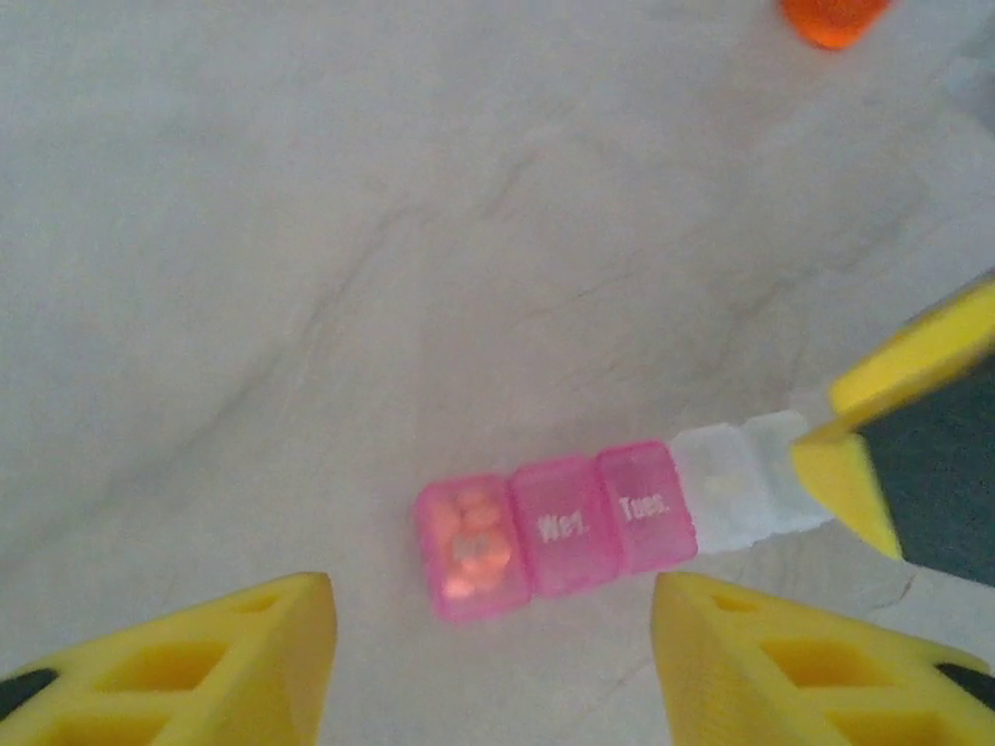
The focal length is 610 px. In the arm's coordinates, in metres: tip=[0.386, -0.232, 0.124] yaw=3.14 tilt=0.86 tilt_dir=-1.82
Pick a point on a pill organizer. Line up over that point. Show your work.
Pill organizer: pixel (554, 529)
Where the gripper would land: (400, 611)
Error right in the picture ≈ 0.042 m
Error up in the picture ≈ 0.023 m
Picture right, in the arm's axes = (cos(yaw), sin(yaw)) = (cos(3.14), sin(3.14)) = (-1.000, 0.002)
Picture up, in the arm's axes = (-sin(yaw), cos(yaw)) = (-0.002, -1.000)
Move = error right * picture right + error up * picture up = 0.042 * (-1.000, 0.002) + 0.023 * (-0.002, -1.000) = (-0.042, -0.023) m
Target = tip + move = (0.386, -0.232) + (-0.042, -0.023) = (0.344, -0.255) m
Distance to move = sqrt((-0.042)^2 + (-0.023)^2) = 0.048 m
Already lined up (within 0.02 m)? 0.048 >= 0.02, so no
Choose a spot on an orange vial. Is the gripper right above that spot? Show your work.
Orange vial: pixel (830, 24)
Where the gripper would land: (400, 611)
Error right in the picture ≈ 0.214 m
Error up in the picture ≈ 0.289 m
Picture right, in the arm's axes = (cos(yaw), sin(yaw)) = (cos(3.14), sin(3.14)) = (-1.000, 0.002)
Picture up, in the arm's axes = (-sin(yaw), cos(yaw)) = (-0.002, -1.000)
Move = error right * picture right + error up * picture up = 0.214 * (-1.000, 0.002) + 0.289 * (-0.002, -1.000) = (-0.215, -0.289) m
Target = tip + move = (0.386, -0.232) + (-0.215, -0.289) = (0.171, -0.521) m
Distance to move = sqrt((-0.215)^2 + (-0.289)^2) = 0.360 m
Lined up (within 0.02 m)? 0.360 >= 0.02, so no
